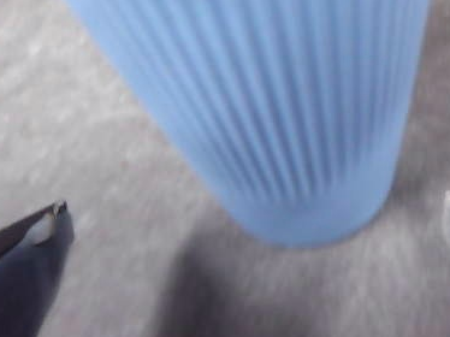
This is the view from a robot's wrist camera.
In the wrist view, the vertical jog that puts the tool tip in line with the cup near <254, 54> is 50 millimetres up.
